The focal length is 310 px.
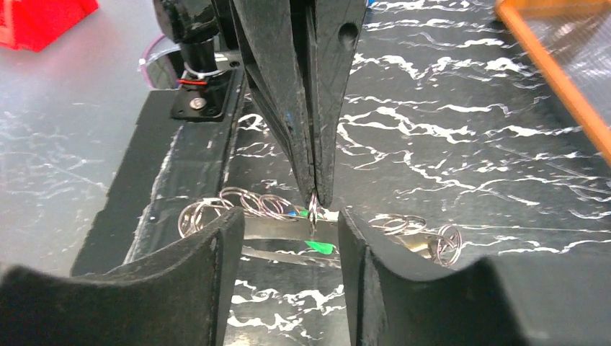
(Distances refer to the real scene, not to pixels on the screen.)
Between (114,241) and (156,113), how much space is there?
178 millimetres

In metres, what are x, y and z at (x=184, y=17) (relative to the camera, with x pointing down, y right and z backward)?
(-0.171, -0.132, -0.335)

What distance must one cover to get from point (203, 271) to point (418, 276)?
5.8cm

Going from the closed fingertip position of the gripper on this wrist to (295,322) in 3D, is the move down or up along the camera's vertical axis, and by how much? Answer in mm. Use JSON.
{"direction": "down", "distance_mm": 106}

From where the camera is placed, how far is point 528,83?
413 millimetres

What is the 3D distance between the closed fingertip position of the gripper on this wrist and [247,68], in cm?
7.7

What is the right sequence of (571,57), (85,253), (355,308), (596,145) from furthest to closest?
(571,57) → (596,145) → (85,253) → (355,308)

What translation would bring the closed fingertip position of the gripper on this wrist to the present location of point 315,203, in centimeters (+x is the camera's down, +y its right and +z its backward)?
(-0.4, 1.3, -0.4)

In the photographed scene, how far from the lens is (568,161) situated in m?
0.342

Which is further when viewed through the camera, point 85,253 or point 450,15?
point 450,15

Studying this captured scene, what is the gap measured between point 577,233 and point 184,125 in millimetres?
442

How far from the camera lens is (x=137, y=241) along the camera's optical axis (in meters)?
0.308

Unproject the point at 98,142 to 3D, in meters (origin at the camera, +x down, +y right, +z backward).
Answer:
(-0.042, -0.257, -0.383)

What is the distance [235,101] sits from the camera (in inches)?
16.25

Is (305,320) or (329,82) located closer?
(329,82)

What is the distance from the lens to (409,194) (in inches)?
12.87

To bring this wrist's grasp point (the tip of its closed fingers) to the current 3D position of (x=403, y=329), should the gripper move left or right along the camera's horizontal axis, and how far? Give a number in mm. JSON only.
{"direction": "right", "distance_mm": 27}

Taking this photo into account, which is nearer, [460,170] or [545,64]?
[460,170]

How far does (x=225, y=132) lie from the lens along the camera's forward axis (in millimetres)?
387

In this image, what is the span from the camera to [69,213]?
1.080 ft

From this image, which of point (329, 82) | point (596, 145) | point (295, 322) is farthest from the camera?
point (596, 145)

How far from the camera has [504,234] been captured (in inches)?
11.75

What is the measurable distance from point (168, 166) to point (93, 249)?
0.366 feet

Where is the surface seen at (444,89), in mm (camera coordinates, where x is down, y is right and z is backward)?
(-115, 183, -412)

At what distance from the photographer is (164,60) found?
0.471 m

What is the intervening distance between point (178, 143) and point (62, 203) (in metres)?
0.137

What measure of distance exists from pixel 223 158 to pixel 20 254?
0.716ft
